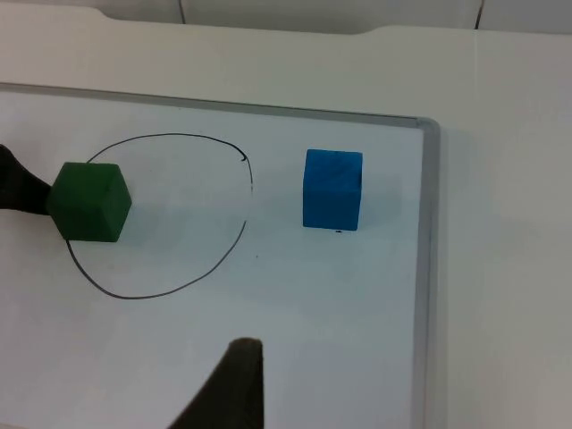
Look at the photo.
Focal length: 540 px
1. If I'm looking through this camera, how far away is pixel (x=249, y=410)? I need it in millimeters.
92 mm.
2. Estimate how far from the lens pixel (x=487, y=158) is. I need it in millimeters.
The depth is 538 mm.
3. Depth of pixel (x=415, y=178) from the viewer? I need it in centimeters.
It's 51.9 cm away.
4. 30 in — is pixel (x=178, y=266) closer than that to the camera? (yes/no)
yes
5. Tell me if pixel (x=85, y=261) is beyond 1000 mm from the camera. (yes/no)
no
